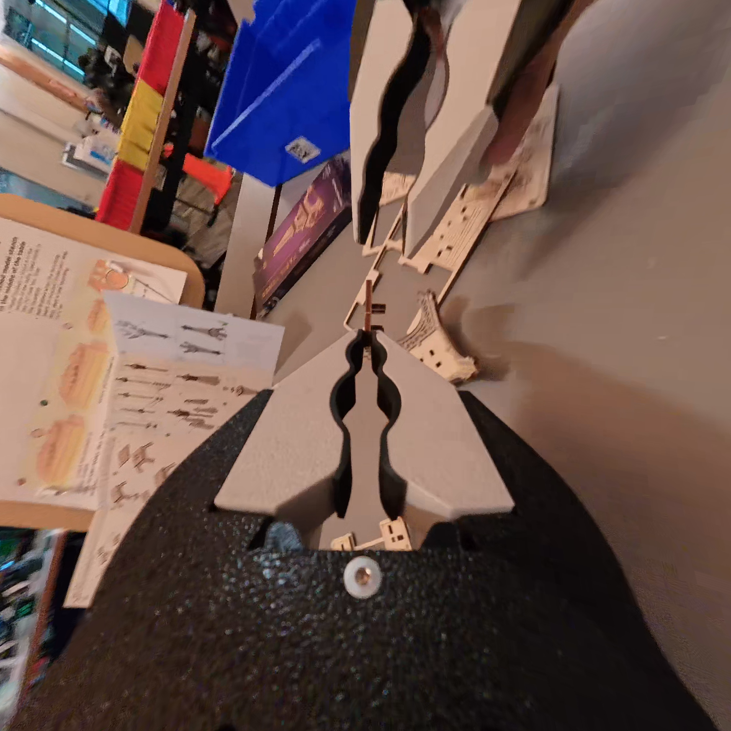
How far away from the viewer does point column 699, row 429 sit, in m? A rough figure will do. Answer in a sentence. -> Point column 699, row 429 appears at a camera distance of 0.13 m.
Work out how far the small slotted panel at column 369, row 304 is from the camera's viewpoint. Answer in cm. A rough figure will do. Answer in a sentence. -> Along the camera's viewing axis, the small slotted panel at column 369, row 304 is 15 cm out.
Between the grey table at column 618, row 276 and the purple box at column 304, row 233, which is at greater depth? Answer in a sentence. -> Seen from the camera, of the grey table at column 618, row 276 and the purple box at column 304, row 233 the further one is the purple box.
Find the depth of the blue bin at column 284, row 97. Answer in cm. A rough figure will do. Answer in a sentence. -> The estimated depth of the blue bin at column 284, row 97 from the camera is 31 cm.
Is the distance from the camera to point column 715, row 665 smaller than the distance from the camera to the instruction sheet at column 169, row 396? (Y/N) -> Y
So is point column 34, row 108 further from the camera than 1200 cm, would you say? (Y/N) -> N
